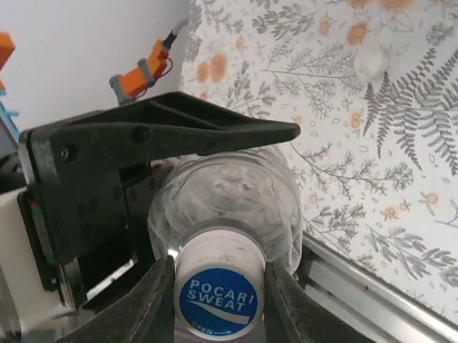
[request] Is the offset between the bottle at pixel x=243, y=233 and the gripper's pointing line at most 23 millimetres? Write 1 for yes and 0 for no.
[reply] 1
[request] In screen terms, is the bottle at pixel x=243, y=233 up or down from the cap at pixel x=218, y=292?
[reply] up
